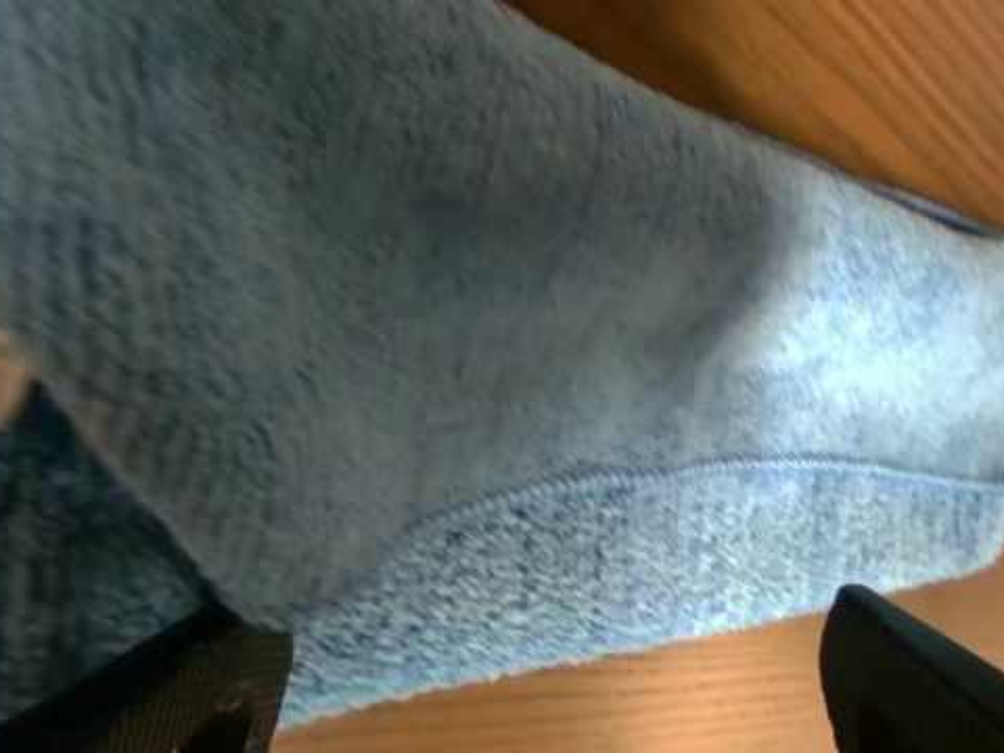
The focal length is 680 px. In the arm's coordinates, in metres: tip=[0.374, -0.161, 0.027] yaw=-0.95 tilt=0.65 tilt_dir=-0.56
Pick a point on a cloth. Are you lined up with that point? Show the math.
Cloth: pixel (532, 383)
Spot straight below the gripper: (480, 566)
Offset right in the image ≈ 0.009 m
Offset up in the image ≈ 0.029 m
Image right, in the arm's axes = (cos(yaw), sin(yaw)) = (cos(-0.95), sin(-0.95)) = (0.582, -0.813)
Image up, in the arm's axes = (-sin(yaw), cos(yaw)) = (0.813, 0.582)
Move = offset right × image right + offset up × image up = 0.009 × (0.582, -0.813) + 0.029 × (0.813, 0.582) = (0.029, 0.010) m
Goal = tip + move = (0.374, -0.161) + (0.029, 0.010) = (0.403, -0.151) m
Distance to move = √(0.029² + 0.010²) = 0.031 m
Lined up (within 0.02 m)? 0.031 ≥ 0.02, so no
